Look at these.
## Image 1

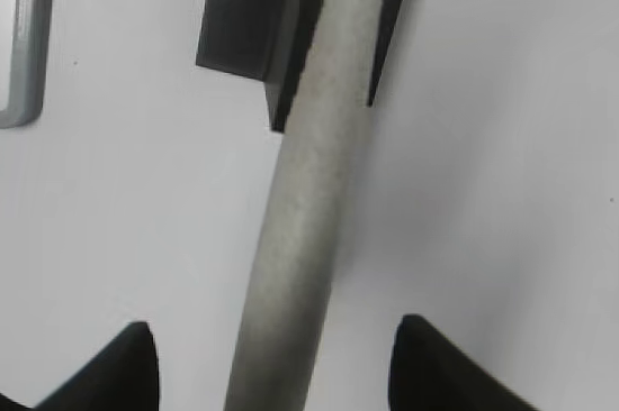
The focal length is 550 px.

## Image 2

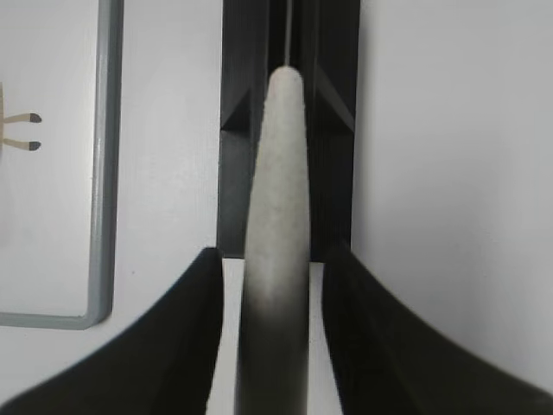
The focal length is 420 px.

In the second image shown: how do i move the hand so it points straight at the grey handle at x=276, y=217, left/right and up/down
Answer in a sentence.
I'd say 0.0 inches right and 0.9 inches up.

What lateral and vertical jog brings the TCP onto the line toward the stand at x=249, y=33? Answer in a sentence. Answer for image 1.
Jog 0.3 inches left and 2.3 inches up.

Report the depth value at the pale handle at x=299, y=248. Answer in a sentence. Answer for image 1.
I'd say 4.4 inches.

